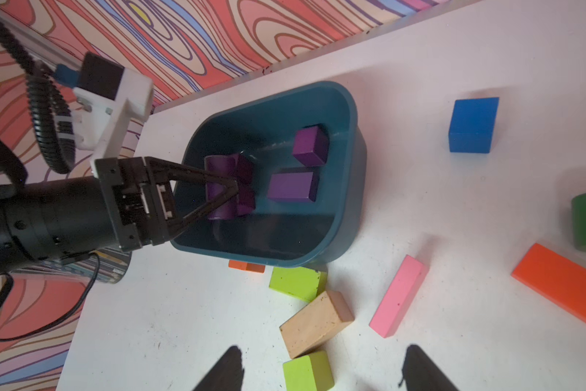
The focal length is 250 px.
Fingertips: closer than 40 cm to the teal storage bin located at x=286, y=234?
Yep.
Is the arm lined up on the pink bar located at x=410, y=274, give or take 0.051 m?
Nope.
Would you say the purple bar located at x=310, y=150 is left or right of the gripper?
left
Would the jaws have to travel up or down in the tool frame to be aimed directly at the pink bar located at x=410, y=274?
down
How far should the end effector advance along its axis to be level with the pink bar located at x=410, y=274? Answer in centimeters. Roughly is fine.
9
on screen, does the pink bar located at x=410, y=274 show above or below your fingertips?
Above.
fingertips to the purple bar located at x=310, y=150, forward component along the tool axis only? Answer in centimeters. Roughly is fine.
21
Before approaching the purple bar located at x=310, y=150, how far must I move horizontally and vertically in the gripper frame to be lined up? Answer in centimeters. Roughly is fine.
1 left, 3 up
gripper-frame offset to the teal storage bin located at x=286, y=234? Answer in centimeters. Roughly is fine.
4 left, 6 down, 19 forward
